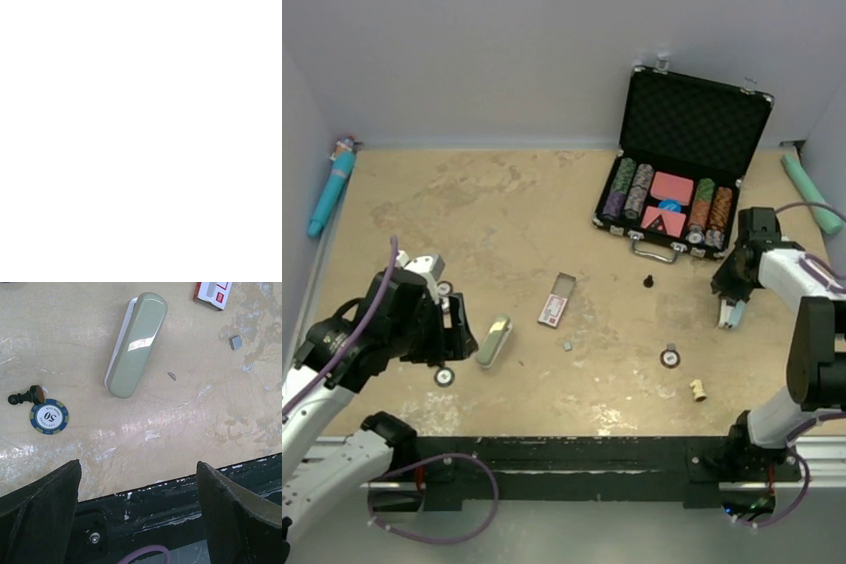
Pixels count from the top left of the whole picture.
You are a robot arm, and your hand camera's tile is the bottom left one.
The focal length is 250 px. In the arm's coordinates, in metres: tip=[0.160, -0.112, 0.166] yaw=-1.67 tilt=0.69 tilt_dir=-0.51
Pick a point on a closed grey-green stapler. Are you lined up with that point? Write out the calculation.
Closed grey-green stapler: at (135, 343)
Spot straight below the gripper: (101, 417)
Offset right in the image ≈ 0.027 m
Offset up in the image ≈ 0.079 m
Image right, in the arm's axes = (cos(yaw), sin(yaw)) = (cos(-1.67), sin(-1.67)) = (-0.099, -0.995)
Image up, in the arm's axes = (-sin(yaw), cos(yaw)) = (0.995, -0.099)
Move = offset right * image right + offset up * image up = 0.027 * (-0.099, -0.995) + 0.079 * (0.995, -0.099) = (0.076, -0.035) m
Goal = tip + move = (0.160, -0.112) + (0.076, -0.035) = (0.236, -0.147) m
Distance to move = sqrt(0.076^2 + (-0.035)^2) = 0.084 m
Lined up (within 0.02 m)? 0.084 >= 0.02, so no
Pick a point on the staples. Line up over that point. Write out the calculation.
Staples: at (235, 340)
Spot straight below the gripper: (101, 417)
Offset right in the image ≈ 0.172 m
Offset up in the image ≈ 0.092 m
Image right, in the arm's axes = (cos(yaw), sin(yaw)) = (cos(-1.67), sin(-1.67)) = (-0.099, -0.995)
Image up, in the arm's axes = (-sin(yaw), cos(yaw)) = (0.995, -0.099)
Move = offset right * image right + offset up * image up = 0.172 * (-0.099, -0.995) + 0.092 * (0.995, -0.099) = (0.075, -0.180) m
Goal = tip + move = (0.160, -0.112) + (0.075, -0.180) = (0.235, -0.292) m
Distance to move = sqrt(0.075^2 + (-0.180)^2) = 0.195 m
Lined up to begin with (within 0.02 m)? 0.195 >= 0.02, so no
